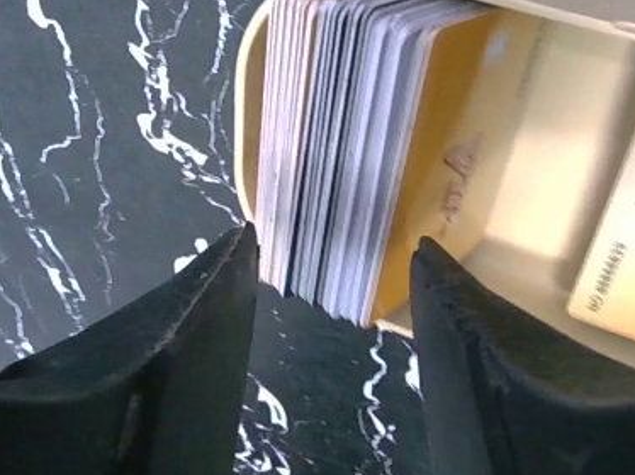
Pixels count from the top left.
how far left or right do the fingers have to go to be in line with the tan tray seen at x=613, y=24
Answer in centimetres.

right 5.4 cm

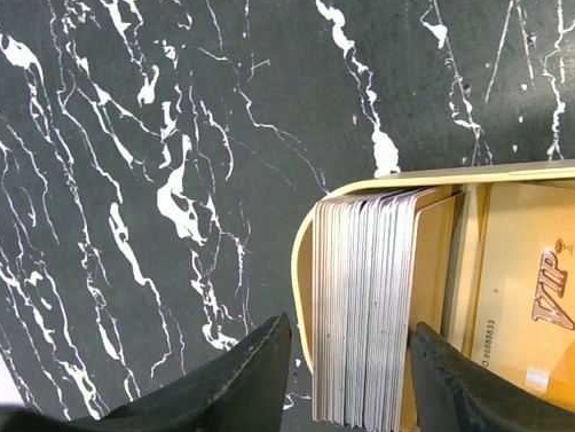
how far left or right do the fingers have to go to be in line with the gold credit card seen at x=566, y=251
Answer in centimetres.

right 7.6 cm

